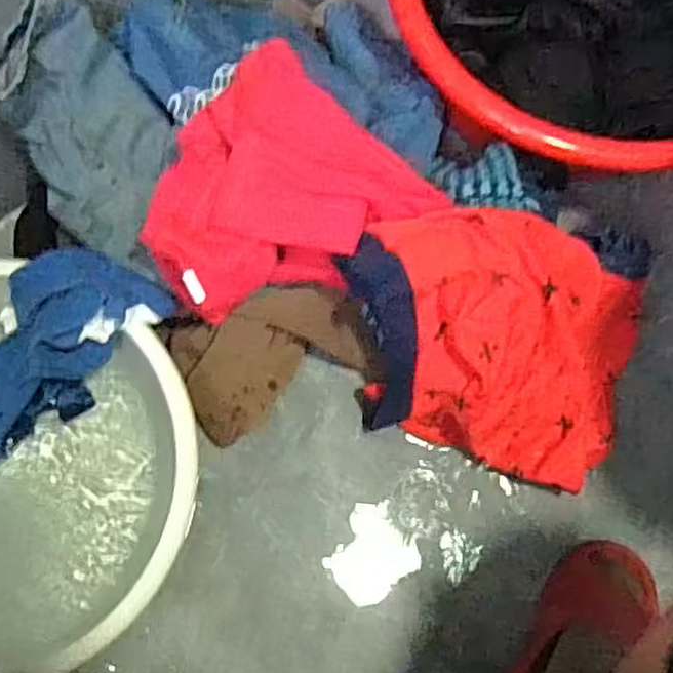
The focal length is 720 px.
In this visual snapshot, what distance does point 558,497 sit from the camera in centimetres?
82.0

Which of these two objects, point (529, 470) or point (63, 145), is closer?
point (63, 145)

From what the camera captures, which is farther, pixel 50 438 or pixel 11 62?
pixel 50 438

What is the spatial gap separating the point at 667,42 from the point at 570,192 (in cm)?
17.9

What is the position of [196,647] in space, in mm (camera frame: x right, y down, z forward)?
(-145, 325, 721)

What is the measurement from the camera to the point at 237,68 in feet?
2.157

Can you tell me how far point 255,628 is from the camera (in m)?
0.739

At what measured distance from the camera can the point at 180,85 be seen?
0.652m

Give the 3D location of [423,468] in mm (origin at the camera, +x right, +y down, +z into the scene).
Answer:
(92, 144, 793)

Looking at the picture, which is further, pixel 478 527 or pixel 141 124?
pixel 478 527

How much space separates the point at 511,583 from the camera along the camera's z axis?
0.801 meters

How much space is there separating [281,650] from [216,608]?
8.0 centimetres

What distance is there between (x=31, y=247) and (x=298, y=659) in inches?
21.74

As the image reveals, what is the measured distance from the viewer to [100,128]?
2.205ft

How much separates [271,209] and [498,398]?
0.290 m

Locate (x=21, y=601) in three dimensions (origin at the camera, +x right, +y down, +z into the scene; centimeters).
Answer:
(-31.8, 26.8, 68.1)

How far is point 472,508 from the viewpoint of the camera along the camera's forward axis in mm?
804

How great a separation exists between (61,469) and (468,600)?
18.09 inches

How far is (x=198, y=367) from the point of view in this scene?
0.737 meters

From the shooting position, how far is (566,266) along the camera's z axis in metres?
0.712

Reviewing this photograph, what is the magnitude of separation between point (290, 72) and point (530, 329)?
0.327 metres
